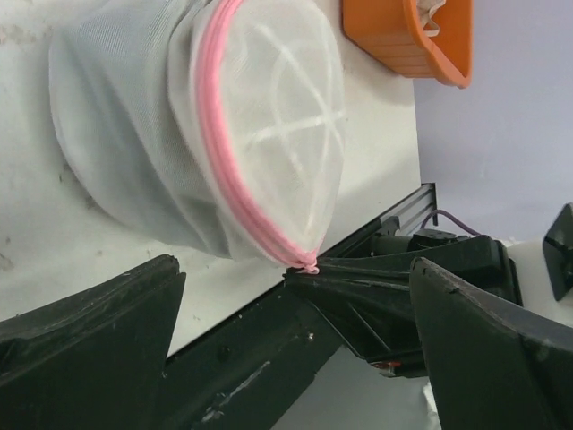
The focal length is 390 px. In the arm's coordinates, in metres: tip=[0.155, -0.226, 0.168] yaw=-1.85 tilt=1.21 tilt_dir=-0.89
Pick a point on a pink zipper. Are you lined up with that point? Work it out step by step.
Pink zipper: pixel (260, 227)
Spot straight below the gripper: (80, 243)
Offset right in the image: about 0.020 m
Offset up in the image: about 0.012 m
Image right, in the arm's axes = (cos(yaw), sin(yaw)) = (cos(-1.85), sin(-1.85)) = (-0.276, -0.961)
Image up, in the arm's axes = (-sin(yaw), cos(yaw)) = (0.961, -0.276)
Move = offset right * image right + offset up * image up = 0.020 * (-0.276, -0.961) + 0.012 * (0.961, -0.276) = (0.006, -0.023) m
New position = tip + move = (0.155, -0.226) + (0.006, -0.023) = (0.161, -0.249) m
Distance to move = sqrt(0.006^2 + (-0.023)^2) = 0.024 m
Lined up (within 0.02 m)? 0.024 >= 0.02, so no
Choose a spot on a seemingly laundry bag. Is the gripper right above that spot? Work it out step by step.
Seemingly laundry bag: pixel (199, 107)
Spot straight below the gripper: (80, 243)
Offset right in the image: about -0.014 m (measured parallel to the ground, though from here the point appears right of the landing spot)
Offset up in the image: about 0.063 m
Image right, in the arm's axes = (cos(yaw), sin(yaw)) = (cos(-1.85), sin(-1.85)) = (-0.276, -0.961)
Image up, in the arm's axes = (-sin(yaw), cos(yaw)) = (0.961, -0.276)
Move = offset right * image right + offset up * image up = -0.014 * (-0.276, -0.961) + 0.063 * (0.961, -0.276) = (0.064, -0.004) m
New position = tip + move = (0.155, -0.226) + (0.064, -0.004) = (0.219, -0.230) m
Distance to move = sqrt(0.064^2 + (-0.004)^2) = 0.064 m
Lined up (within 0.02 m)? 0.064 >= 0.02, so no
